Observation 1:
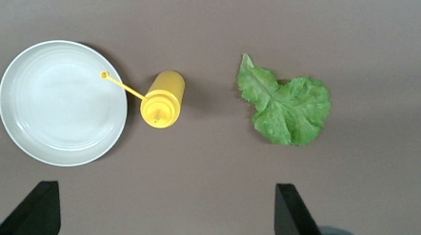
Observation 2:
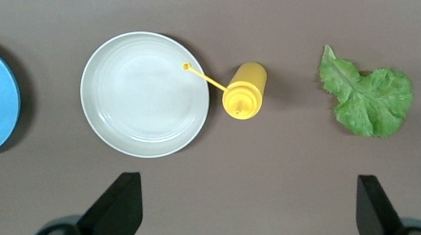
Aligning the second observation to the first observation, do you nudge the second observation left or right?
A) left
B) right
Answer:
A
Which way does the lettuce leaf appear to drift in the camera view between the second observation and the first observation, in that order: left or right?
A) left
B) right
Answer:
A
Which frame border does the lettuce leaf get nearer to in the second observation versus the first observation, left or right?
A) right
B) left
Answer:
A
